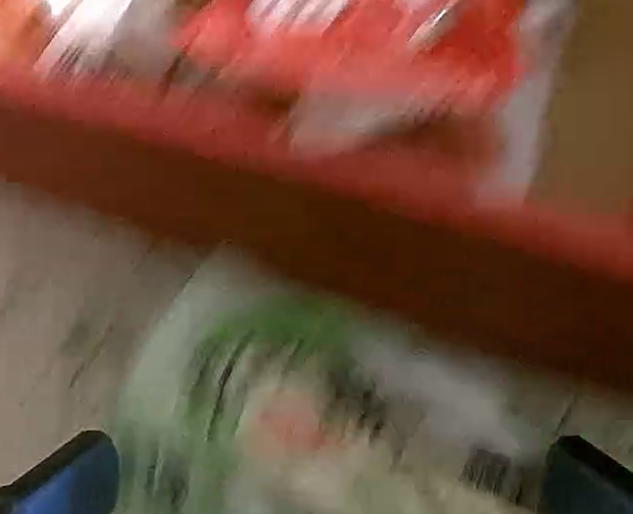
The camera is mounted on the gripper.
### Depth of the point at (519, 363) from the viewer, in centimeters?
17.8 centimeters

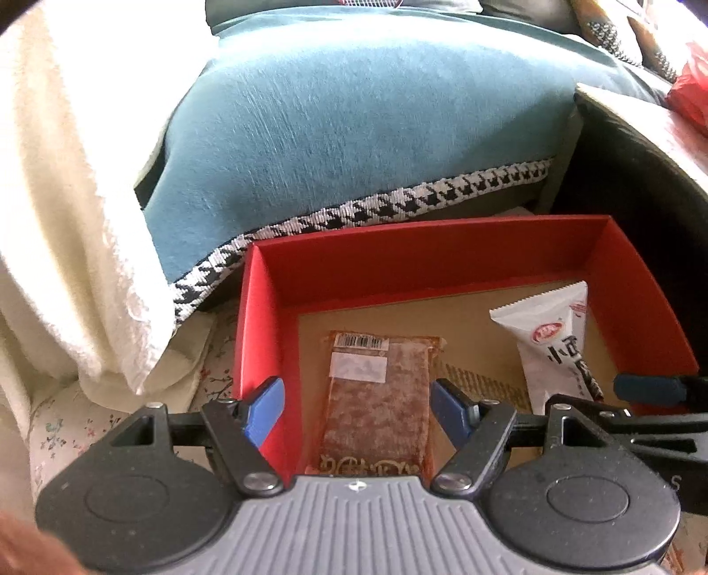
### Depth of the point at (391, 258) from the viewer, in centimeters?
22.0 centimeters

